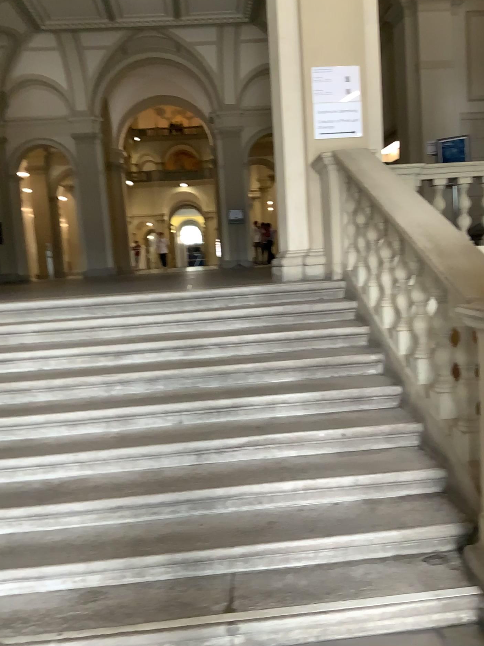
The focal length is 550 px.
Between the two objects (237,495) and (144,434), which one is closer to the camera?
(237,495)

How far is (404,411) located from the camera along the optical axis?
3.29m

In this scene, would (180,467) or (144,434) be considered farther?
(144,434)

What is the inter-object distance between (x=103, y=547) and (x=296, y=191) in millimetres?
3477

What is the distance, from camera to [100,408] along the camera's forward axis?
331 centimetres

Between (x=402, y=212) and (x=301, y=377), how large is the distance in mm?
1199

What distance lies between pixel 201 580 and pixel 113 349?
1890 mm

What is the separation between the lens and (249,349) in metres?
3.80

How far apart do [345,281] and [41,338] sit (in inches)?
93.2

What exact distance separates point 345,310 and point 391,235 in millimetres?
886

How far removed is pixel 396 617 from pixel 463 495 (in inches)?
29.4

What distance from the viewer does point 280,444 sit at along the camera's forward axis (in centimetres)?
306

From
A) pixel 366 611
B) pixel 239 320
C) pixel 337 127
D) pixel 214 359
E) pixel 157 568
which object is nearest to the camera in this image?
pixel 366 611

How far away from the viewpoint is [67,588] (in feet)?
7.86

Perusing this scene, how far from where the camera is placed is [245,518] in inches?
104

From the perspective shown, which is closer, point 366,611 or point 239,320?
point 366,611

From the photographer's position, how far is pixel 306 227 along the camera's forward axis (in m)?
4.89

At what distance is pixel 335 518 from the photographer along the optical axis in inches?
103

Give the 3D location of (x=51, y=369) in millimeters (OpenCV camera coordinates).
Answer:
(-1259, 308, 3644)

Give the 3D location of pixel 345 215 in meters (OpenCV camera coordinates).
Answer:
(0.84, -0.87, 4.44)

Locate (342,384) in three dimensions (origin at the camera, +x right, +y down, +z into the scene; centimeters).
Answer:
(64, 40, 351)

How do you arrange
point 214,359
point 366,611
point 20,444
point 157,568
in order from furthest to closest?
1. point 214,359
2. point 20,444
3. point 157,568
4. point 366,611

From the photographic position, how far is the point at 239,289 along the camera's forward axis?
177 inches
